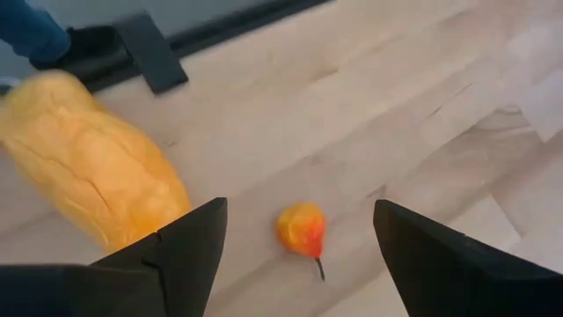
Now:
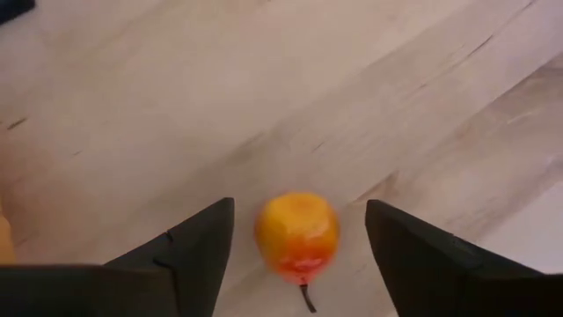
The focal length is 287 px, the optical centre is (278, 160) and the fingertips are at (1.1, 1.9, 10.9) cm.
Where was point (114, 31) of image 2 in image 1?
[230, 95]
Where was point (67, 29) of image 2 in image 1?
[204, 93]
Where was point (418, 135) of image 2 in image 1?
[399, 162]
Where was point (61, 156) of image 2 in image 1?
[196, 162]
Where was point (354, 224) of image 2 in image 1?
[362, 214]
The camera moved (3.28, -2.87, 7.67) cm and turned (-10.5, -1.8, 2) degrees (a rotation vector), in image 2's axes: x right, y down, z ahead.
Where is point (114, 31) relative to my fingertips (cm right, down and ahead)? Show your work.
Match in image 1: (230, 95)
Lens distortion: small
With the camera's turn undone = (230, 95) rotated by (10.5, 1.8, -2) degrees = (233, 39)
Disparity in x = 233 - 114 = 119 px
Pixels from centre = 233 - 278 = -45 px
Depth = (focal length * move right - pixels from centre * move ahead) / disparity = (287 * 3.28 - (-45) * 7.67) / 119 = (941.36 - (-345.15)) / 119 = 1286.51 / 119 = 10.8 cm
Right of the camera = (x - centre x) * depth / focal length = (114 - 278) * 10.8 / 287 = -6.2 cm
Down from the camera = (y - centre y) * depth / focal length = (31 - 160) * 10.8 / 287 = -4.9 cm
Offset = (right, down, depth) - fingertips = (-6.2, -4.9, 10.8) - (1.1, 1.9, 10.9) = (-7.3, -6.8, -0.1) cm
Between the fingers? no
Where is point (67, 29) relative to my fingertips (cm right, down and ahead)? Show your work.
Match in image 1: (204, 93)
Lens distortion: small
With the camera's turn undone = (204, 93) rotated by (10.5, 1.8, -2) degrees = (206, 38)
Disparity in x = 206 - 67 = 139 px
Pixels from centre = 206 - 278 = -72 px
Depth = (focal length * move right - pixels from centre * move ahead) / disparity = (287 * 3.28 - (-72) * 7.67) / 139 = (941.36 - (-552.24)) / 139 = 1493.6 / 139 = 10.7 cm
Right of the camera = (x - centre x) * depth / focal length = (67 - 278) * 10.7 / 287 = -7.9 cm
Down from the camera = (y - centre y) * depth / focal length = (29 - 160) * 10.7 / 287 = -4.9 cm
Offset = (right, down, depth) - fingertips = (-7.9, -4.9, 10.7) - (1.1, 1.9, 10.9) = (-9.0, -6.8, -0.2) cm
Between the fingers? no
